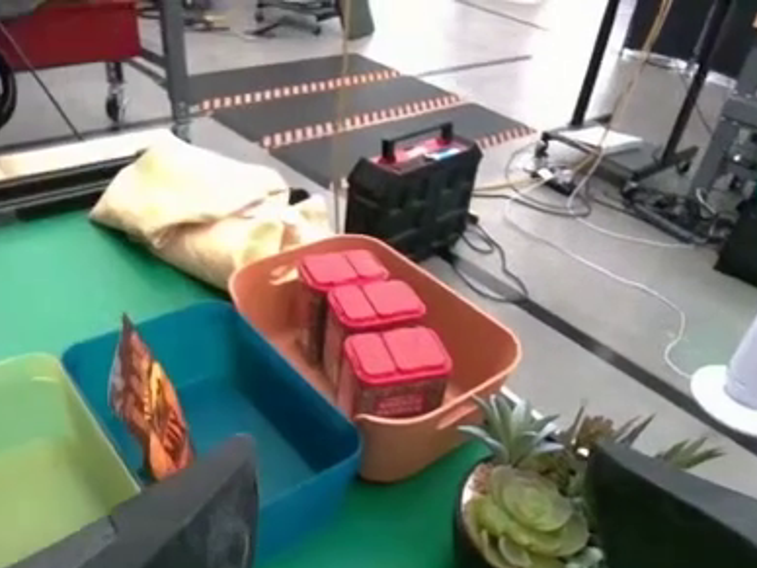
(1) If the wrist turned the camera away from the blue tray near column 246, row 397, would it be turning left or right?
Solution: right
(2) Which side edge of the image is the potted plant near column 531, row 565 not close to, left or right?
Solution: left
